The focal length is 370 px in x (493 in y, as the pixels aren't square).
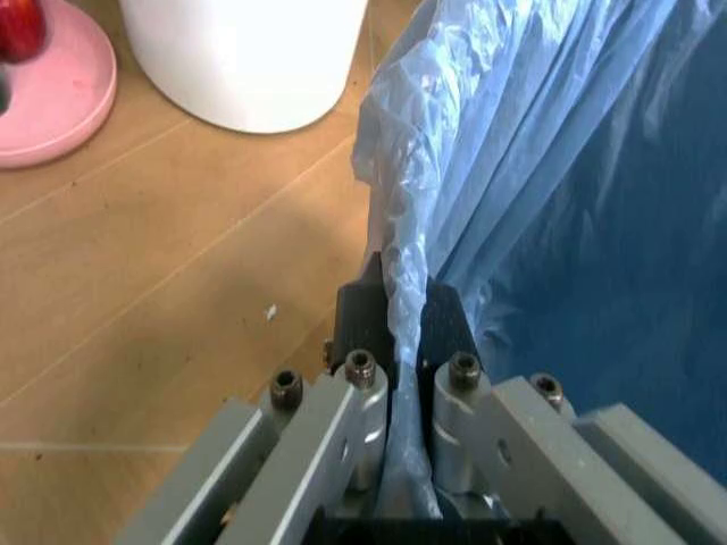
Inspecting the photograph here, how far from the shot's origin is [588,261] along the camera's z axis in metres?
0.22

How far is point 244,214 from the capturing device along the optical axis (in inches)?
19.55

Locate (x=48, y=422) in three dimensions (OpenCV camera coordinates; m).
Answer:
(-0.305, 0.109, 0.358)

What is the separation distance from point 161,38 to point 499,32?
47.2cm

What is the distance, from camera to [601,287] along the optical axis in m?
0.23

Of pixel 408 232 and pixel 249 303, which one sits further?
pixel 249 303

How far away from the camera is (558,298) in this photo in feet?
0.80

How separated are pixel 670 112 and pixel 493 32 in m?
0.11

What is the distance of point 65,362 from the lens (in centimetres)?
38.0

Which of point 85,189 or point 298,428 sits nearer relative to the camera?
point 298,428

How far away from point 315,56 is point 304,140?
103 mm

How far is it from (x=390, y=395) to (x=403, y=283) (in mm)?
23

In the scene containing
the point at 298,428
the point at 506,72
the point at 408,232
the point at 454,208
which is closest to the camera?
the point at 298,428

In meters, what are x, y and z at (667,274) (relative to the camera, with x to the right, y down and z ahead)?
(0.166, 0.000, 0.199)

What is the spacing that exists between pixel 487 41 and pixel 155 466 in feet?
1.32

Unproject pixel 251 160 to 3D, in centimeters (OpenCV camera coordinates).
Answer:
(-15.6, -12.2, 52.9)

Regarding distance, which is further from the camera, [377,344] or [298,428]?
[377,344]

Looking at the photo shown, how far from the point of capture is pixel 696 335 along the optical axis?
0.20 meters

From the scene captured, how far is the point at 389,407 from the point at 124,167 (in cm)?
50.3

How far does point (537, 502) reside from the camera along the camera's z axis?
0.07 meters

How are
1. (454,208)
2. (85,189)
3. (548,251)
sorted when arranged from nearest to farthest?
1. (454,208)
2. (548,251)
3. (85,189)

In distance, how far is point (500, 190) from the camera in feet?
0.63

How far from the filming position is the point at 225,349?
0.43 metres
